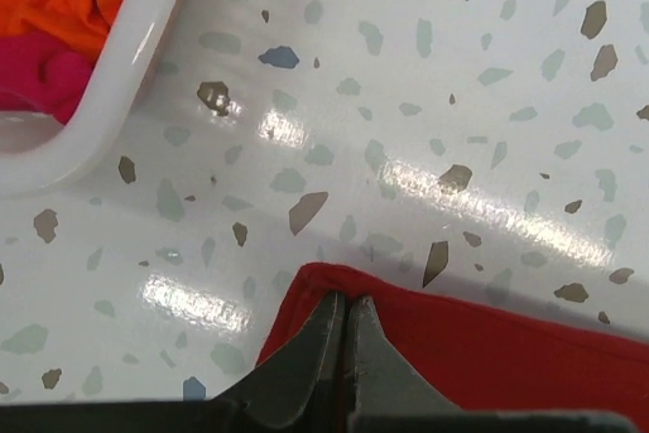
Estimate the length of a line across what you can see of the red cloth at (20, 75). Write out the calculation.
True size ≈ 3.0 cm
Edges: (13, 110), (30, 33)
Size in pixels = √((30 - 13)² + (110 - 33)²) = 79 px
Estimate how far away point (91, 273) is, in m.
0.253
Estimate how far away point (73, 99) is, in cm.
17.1
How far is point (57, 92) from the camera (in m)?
0.167
